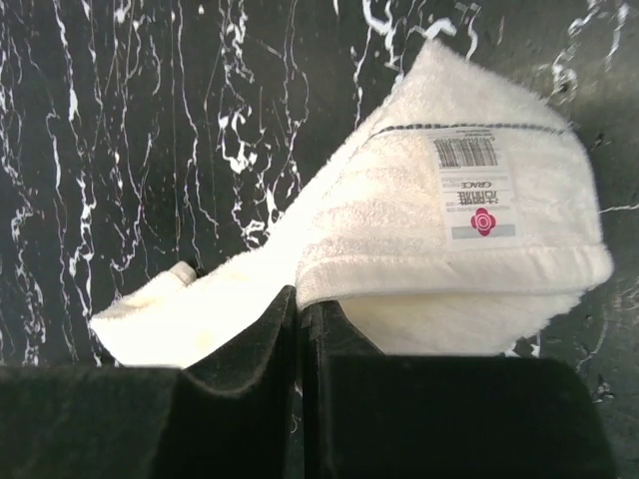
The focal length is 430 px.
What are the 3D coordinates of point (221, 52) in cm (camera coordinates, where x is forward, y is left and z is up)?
(28.8, 6.5, 12.4)

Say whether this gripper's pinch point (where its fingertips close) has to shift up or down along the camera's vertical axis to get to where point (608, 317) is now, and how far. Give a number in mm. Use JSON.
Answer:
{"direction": "down", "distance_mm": 19}

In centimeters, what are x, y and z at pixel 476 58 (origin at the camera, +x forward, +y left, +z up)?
(21.1, -7.7, 8.9)

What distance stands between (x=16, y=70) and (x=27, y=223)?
15.6cm

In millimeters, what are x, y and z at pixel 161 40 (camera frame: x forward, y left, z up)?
(313, 114, 143)

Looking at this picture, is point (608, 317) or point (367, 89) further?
point (367, 89)

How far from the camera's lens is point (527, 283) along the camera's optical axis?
14.2 centimetres

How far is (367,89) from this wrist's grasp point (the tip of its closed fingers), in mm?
143

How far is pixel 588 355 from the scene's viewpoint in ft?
0.702

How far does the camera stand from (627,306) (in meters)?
0.201

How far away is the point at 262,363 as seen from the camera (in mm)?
79

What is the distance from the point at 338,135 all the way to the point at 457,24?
0.279 feet

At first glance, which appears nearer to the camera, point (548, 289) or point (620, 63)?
point (548, 289)

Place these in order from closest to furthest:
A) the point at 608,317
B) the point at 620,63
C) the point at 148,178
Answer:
the point at 620,63
the point at 608,317
the point at 148,178

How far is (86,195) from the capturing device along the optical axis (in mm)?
401

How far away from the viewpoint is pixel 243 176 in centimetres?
30.2

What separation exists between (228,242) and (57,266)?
0.814 feet

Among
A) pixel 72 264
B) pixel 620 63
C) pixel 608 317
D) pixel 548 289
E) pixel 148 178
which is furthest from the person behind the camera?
pixel 72 264

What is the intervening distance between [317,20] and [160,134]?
0.507 feet

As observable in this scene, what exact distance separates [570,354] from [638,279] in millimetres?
50

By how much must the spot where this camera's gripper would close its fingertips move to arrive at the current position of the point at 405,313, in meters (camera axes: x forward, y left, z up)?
(0.014, -0.038, -0.009)

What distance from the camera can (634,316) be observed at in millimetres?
200

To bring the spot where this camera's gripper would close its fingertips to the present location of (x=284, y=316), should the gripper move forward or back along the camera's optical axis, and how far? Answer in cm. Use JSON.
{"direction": "back", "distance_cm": 3.9}

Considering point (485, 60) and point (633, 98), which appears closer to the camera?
point (633, 98)

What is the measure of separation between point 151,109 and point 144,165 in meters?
0.046

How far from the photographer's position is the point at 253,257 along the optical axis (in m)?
0.310

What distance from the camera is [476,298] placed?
0.498 feet
